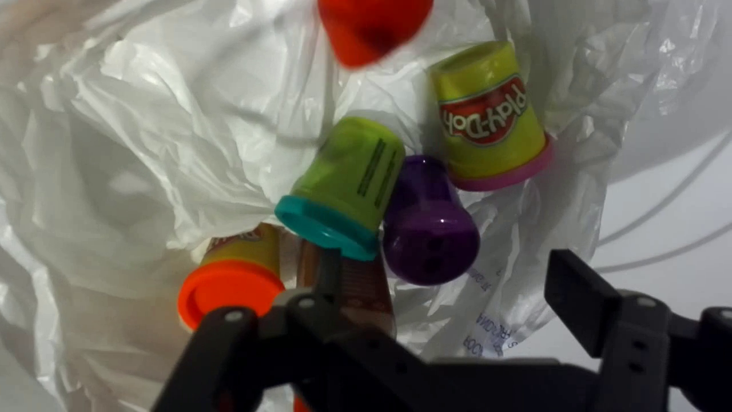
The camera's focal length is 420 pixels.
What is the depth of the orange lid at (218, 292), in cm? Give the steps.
True size ≈ 4.8 cm
Edge pixels: (177, 301), (280, 280)
Size in the image = sqrt((280 - 177)^2 + (301 - 280)^2) = 105 px
Distance = focal length * true size / size in the image = 420 * 4.8 / 105 = 19.2 cm
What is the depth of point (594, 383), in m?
0.079
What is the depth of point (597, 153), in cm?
18.4
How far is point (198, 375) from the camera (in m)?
0.089
